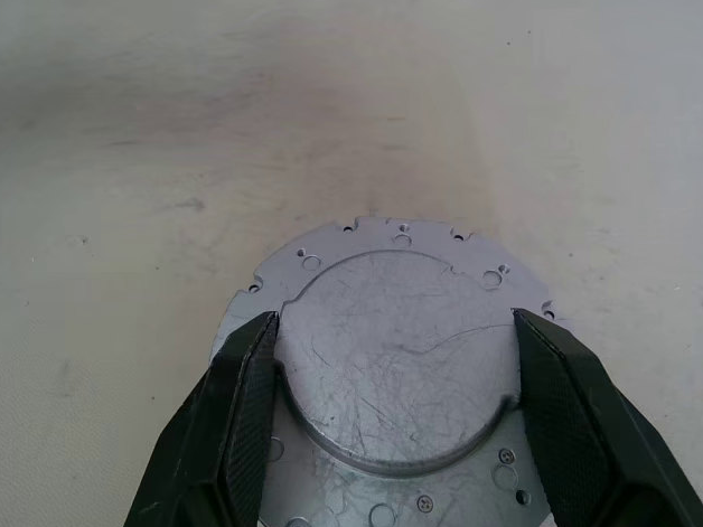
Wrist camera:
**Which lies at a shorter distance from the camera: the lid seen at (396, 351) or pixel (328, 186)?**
Should be the lid seen at (396, 351).

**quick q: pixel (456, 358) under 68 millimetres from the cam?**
No.

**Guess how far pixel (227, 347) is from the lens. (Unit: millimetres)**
86 millimetres from the camera.

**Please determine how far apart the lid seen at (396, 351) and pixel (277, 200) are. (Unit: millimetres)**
approx 89 millimetres

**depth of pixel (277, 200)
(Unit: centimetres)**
I'd say 16.5 centimetres.

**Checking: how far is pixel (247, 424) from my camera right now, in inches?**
About 3.0 inches.

